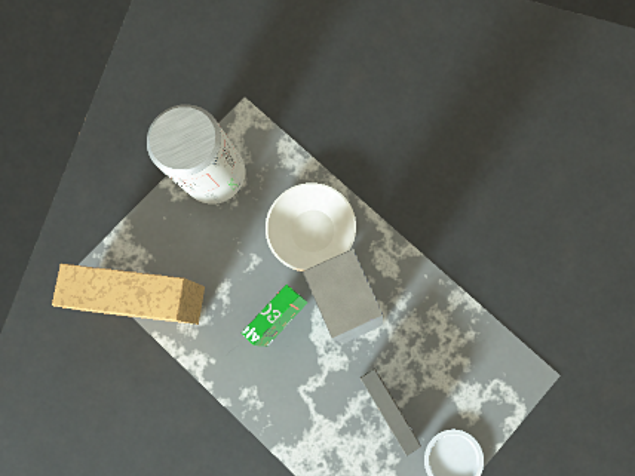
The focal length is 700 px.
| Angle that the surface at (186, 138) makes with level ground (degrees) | 0 |
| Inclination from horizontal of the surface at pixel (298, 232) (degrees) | 2 |
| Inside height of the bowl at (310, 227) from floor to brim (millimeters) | 21 |
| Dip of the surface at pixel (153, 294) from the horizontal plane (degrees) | 0 |
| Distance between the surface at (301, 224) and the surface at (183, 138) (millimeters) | 161 |
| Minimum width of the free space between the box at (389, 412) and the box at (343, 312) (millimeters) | 35 |
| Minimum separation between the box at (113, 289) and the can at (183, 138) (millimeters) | 85 |
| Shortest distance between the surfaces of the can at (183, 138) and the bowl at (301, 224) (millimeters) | 42 |
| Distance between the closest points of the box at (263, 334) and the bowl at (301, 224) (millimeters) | 19 |
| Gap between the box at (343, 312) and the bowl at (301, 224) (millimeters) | 17 |
